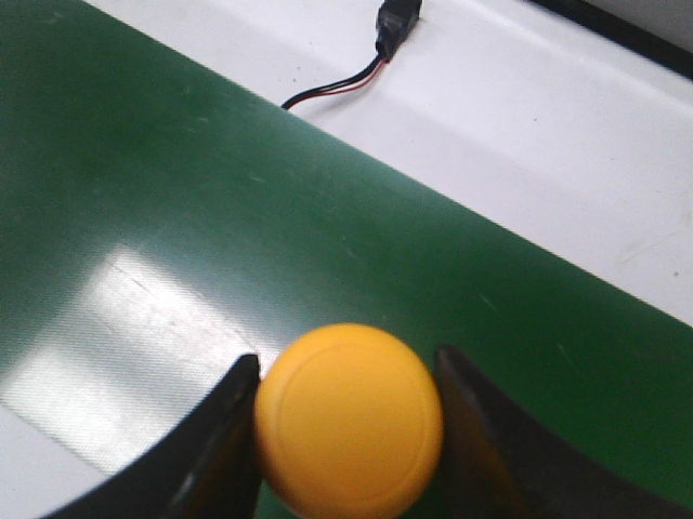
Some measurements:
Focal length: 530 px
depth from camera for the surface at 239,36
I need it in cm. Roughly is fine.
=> Looks like 31 centimeters.
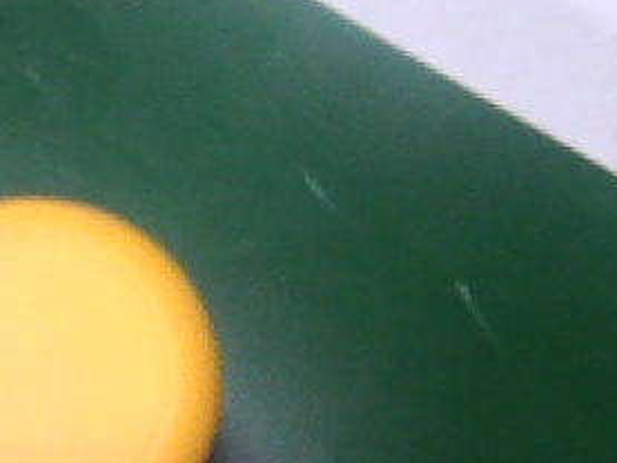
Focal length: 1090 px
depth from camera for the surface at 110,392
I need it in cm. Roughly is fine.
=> Looks like 10 centimeters.
